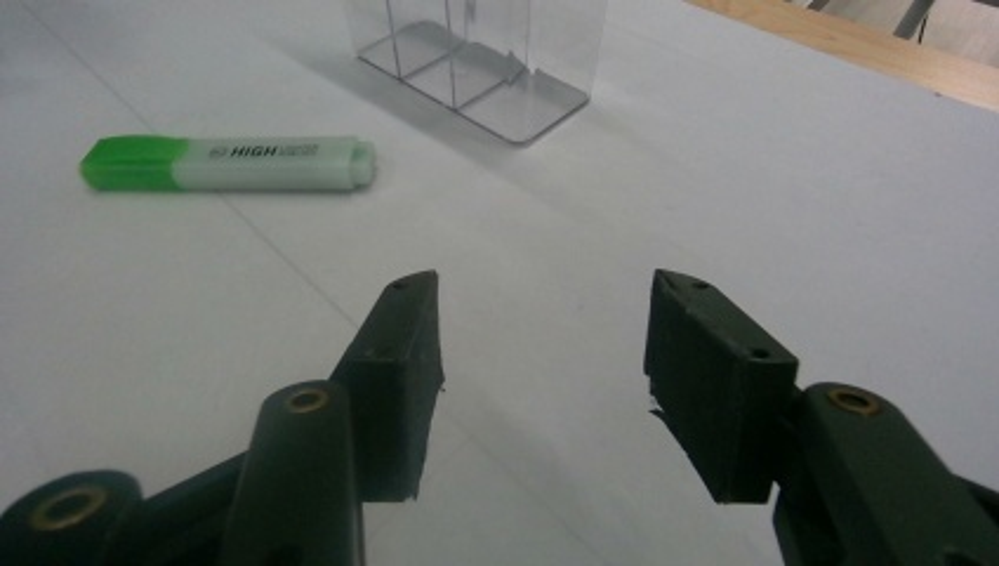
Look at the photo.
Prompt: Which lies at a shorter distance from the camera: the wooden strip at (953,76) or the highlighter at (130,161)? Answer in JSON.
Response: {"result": "highlighter"}

